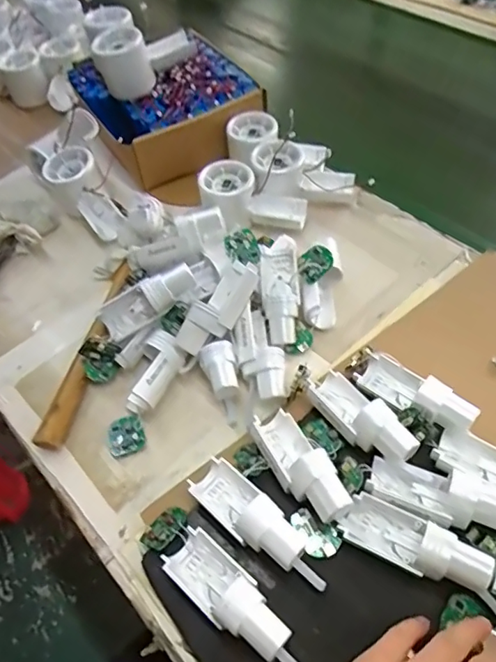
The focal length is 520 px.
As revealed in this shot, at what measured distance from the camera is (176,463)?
1.362ft

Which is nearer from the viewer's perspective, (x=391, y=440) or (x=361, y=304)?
(x=391, y=440)

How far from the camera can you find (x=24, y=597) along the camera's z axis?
3.353ft

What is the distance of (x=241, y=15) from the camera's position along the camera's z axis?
1295 mm

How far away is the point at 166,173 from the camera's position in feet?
2.038

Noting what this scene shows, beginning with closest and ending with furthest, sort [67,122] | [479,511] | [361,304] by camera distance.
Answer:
[479,511] < [361,304] < [67,122]

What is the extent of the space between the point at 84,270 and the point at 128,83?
233 millimetres

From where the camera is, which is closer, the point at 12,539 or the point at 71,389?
the point at 71,389

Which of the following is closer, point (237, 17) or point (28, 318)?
point (28, 318)

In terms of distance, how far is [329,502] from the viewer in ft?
1.115

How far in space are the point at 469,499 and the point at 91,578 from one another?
912 millimetres

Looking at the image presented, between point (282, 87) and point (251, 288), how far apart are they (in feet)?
2.989

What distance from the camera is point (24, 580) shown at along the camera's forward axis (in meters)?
1.040

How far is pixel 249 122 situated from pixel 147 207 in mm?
183

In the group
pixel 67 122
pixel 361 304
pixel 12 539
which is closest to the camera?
pixel 361 304

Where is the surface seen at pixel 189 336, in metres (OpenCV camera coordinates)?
(-0.050, 0.004, 0.442)

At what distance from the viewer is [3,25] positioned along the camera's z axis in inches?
31.13

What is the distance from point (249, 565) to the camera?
1.160 feet

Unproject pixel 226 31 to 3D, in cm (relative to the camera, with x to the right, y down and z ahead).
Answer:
(-5.6, -76.0, 131.4)

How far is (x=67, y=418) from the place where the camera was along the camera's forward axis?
0.432 m

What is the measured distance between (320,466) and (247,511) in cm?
5.7

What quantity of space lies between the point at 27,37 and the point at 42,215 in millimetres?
426

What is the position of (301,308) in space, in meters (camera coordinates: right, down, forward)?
(0.049, -0.021, 0.470)
